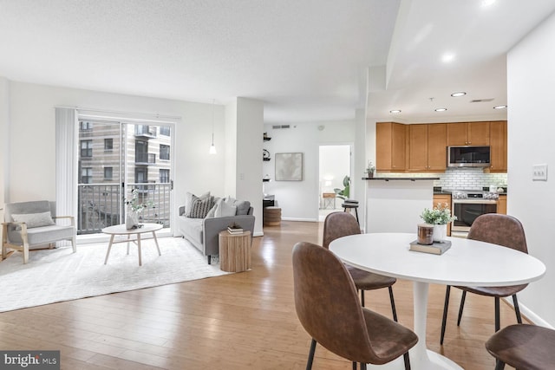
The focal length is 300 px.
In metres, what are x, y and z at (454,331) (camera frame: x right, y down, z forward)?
(1.40, 1.16, 2.33)

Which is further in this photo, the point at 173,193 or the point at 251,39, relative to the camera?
the point at 173,193

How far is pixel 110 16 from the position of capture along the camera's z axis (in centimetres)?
288

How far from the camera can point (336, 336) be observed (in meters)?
1.24

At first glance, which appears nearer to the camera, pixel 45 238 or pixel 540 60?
pixel 540 60

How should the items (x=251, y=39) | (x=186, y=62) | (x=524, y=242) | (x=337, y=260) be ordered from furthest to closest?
(x=186, y=62) > (x=251, y=39) > (x=524, y=242) > (x=337, y=260)

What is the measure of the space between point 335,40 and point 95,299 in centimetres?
372

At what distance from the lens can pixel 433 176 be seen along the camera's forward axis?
642 cm

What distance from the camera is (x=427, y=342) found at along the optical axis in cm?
216

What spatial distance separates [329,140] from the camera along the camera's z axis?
793 centimetres

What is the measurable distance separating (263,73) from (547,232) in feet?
12.2

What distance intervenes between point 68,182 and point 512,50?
639 centimetres

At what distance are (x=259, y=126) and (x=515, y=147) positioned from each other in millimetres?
4220

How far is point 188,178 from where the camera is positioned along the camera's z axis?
611 centimetres

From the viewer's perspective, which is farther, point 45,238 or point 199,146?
point 199,146

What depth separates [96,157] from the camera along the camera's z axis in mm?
5555

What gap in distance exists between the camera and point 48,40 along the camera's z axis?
3.40 meters

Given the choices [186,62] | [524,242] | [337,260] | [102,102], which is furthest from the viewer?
[102,102]

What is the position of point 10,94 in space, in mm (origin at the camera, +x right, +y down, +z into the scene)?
(-4300, -1454, 4762)

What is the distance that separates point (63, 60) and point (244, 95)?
110 inches

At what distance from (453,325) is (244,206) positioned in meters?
2.91

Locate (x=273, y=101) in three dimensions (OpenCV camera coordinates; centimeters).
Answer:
(-8, -171, 606)

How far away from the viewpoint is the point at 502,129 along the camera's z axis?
19.4 feet
